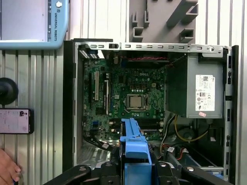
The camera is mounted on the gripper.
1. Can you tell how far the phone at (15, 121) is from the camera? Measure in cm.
Its depth is about 45.9 cm.
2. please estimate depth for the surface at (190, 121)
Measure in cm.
Approximately 48.0 cm.
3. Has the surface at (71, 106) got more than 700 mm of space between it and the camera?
no
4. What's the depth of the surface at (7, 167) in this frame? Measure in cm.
Roughly 44.3 cm from the viewpoint.
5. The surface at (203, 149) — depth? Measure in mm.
About 432 mm.
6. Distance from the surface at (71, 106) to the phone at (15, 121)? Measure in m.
~0.277 m
